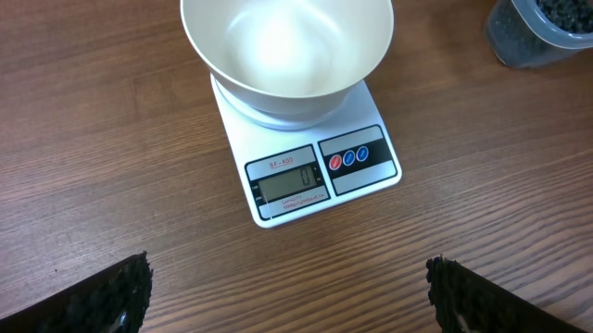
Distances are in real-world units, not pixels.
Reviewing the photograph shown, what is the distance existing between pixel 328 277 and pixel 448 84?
26.1cm

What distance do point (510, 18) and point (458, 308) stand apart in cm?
37.0

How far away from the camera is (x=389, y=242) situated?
0.292 metres

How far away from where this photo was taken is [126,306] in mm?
83

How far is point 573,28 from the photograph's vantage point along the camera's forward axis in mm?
300

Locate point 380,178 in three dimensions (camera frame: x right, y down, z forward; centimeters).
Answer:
(8.1, 1.0, 29.2)

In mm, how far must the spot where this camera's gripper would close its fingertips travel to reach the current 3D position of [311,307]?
197

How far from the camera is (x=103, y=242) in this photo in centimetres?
26.6

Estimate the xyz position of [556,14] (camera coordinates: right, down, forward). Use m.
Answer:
(0.262, -0.155, 0.301)

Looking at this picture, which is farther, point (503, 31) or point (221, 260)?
point (503, 31)

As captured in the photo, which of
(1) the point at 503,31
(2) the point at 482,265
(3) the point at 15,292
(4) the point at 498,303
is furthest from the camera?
(1) the point at 503,31

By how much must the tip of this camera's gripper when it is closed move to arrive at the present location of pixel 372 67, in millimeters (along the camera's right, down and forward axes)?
(57, -108, 128)

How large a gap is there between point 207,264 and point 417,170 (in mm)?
229

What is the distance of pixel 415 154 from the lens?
0.322 m

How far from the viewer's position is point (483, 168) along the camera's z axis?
1.068ft

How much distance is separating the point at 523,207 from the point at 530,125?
10.2 centimetres

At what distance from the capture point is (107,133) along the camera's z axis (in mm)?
295

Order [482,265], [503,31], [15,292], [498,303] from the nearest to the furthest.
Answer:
[498,303] → [15,292] → [482,265] → [503,31]

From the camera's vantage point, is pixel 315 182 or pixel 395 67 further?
pixel 395 67

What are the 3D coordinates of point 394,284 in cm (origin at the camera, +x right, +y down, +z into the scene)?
(9.1, 11.0, 28.2)

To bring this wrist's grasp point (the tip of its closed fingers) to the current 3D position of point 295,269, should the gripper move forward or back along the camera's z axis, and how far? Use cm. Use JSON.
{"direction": "forward", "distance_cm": 18.1}

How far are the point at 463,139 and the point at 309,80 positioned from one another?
188 millimetres

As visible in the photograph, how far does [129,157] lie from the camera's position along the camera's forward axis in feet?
0.952

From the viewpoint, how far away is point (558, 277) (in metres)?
0.300

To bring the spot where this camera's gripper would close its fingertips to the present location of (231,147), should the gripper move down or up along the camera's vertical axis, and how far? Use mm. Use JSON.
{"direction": "up", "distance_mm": 52}

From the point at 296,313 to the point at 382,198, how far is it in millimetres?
136

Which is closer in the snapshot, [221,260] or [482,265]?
[221,260]
